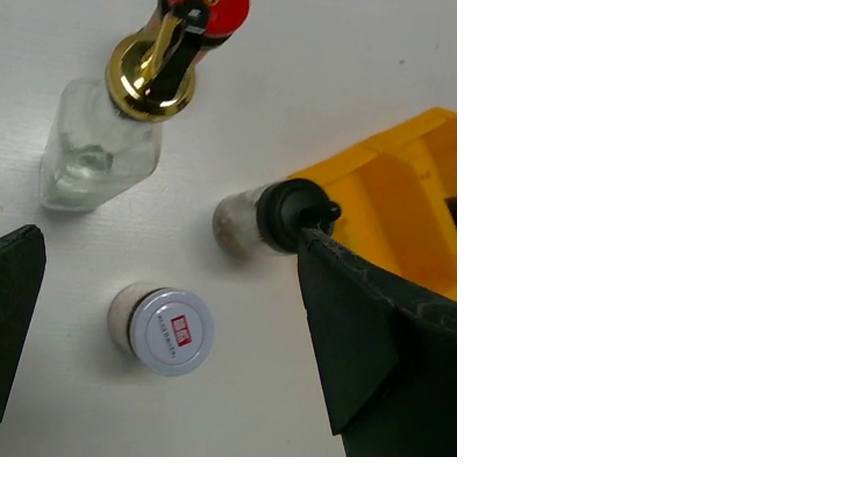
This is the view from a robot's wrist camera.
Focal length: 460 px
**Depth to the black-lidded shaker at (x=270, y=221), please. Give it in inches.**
Its depth is about 14.3 inches.

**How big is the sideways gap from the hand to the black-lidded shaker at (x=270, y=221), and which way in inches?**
Something like 2.8 inches to the right.

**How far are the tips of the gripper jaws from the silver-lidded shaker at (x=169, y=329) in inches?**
The silver-lidded shaker at (x=169, y=329) is 7.8 inches away.

